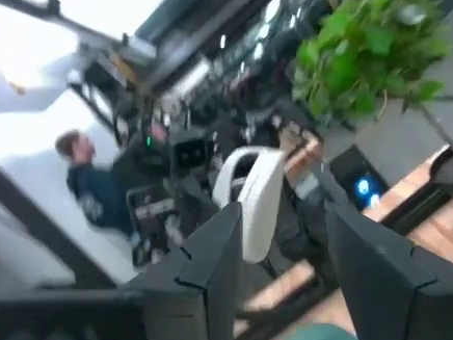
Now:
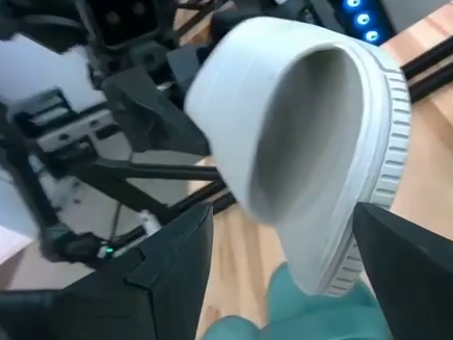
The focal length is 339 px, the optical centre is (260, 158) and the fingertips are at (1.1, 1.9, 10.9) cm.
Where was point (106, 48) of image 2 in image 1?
[179, 170]
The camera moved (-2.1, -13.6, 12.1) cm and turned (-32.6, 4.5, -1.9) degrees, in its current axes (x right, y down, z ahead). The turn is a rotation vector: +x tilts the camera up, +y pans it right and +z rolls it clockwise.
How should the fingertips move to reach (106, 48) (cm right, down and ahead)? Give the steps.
Same point in image 1: (179, 170)
Lens distortion: small
With the camera's turn undone = (179, 170) rotated by (32.6, -4.5, 1.9) degrees = (137, -49)
Parallax in y = -49 − 48 = -97 px
Pixels from centre = -49 − 158 = -207 px
Depth = (focal length × move down − pixels from centre × move ahead) / parallax = (339 × (-13.6) − (-207) × 12.1) / (-97) = (-4610.4 − (-2504.7)) / (-97) = -2105.7 / (-97) = 21.7 cm
Right of the camera = (x − centre x) × depth / focal length = (106 − 260) × 21.7 / 339 = -9.9 cm
Down from the camera = (y − centre y) × depth / focal length = (48 − 158) × 21.7 / 339 = -7.0 cm
From the fingertips = (right, down, depth) − fingertips = (-9.9, -7.0, 21.7) − (1.1, 1.9, 10.9) = (-11.0, -8.9, 10.8) cm
Between the fingers? no
